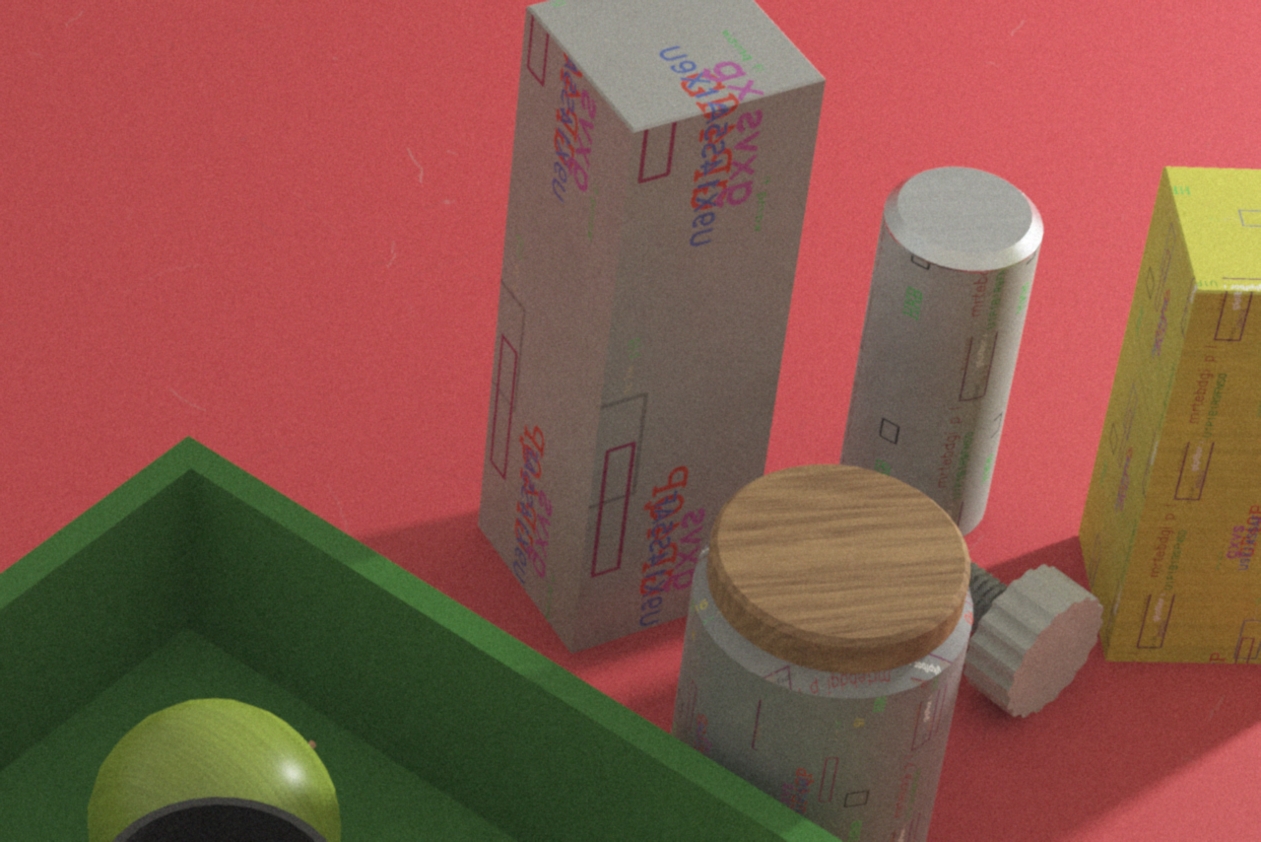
[request] From the camera, how far is the box at (640, 297)?
a. 495 centimetres b. 62 centimetres c. 124 centimetres d. 248 centimetres
[reply] c. 124 centimetres
[request] Next, the distance between pixel (1236, 18) and the jar at (829, 647).
a. 5 centimetres b. 56 centimetres c. 12 centimetres d. 26 centimetres
[reply] b. 56 centimetres
[request] Measure the can at (943, 335) to the box at (640, 297), straight line.
a. 8 centimetres b. 13 centimetres
[reply] b. 13 centimetres
[request] What's the range from the camera to the jar at (829, 647)?
a. 15 centimetres b. 118 centimetres c. 30 centimetres d. 59 centimetres
[reply] b. 118 centimetres
